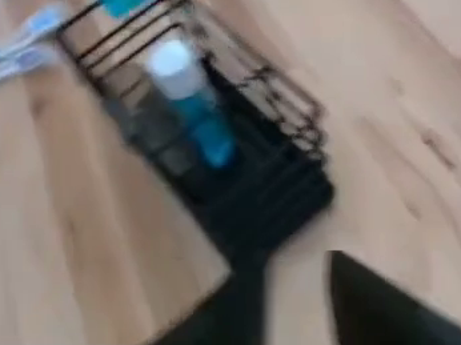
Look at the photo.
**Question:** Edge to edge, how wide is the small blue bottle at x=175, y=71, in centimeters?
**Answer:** 2.4 cm

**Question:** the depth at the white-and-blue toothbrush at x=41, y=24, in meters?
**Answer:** 0.398 m

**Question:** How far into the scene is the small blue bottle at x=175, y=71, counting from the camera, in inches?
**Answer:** 8.4 in

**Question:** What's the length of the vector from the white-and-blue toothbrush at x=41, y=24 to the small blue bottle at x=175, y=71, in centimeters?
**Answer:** 26.1 cm

